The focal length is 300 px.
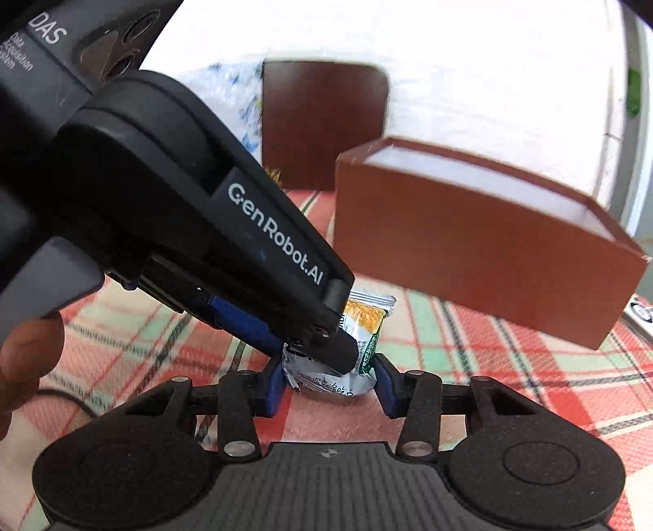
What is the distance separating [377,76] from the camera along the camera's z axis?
15.75 inches

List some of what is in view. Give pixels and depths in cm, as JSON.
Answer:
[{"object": "brown box", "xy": [482, 245], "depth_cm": 20.8}]

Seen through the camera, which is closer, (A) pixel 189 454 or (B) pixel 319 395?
(A) pixel 189 454

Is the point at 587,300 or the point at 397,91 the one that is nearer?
the point at 587,300

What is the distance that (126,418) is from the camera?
0.058 metres

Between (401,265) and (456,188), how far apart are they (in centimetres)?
8.3

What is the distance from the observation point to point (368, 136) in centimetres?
45.0

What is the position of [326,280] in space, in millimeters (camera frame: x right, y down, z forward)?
(-1, -2, 74)

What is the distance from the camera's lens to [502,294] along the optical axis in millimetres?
222

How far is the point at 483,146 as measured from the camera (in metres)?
0.452

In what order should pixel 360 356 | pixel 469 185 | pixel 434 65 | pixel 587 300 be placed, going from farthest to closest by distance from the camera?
pixel 434 65 → pixel 469 185 → pixel 587 300 → pixel 360 356

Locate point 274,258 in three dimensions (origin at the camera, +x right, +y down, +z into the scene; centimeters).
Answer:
(-1.1, -0.6, 6.0)

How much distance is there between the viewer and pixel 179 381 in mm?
85

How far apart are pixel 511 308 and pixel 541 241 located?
0.218 ft

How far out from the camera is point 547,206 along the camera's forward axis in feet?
1.005

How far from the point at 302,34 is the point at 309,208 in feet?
1.060

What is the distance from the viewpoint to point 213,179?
0.049 metres

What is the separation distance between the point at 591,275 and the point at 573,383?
0.278 ft
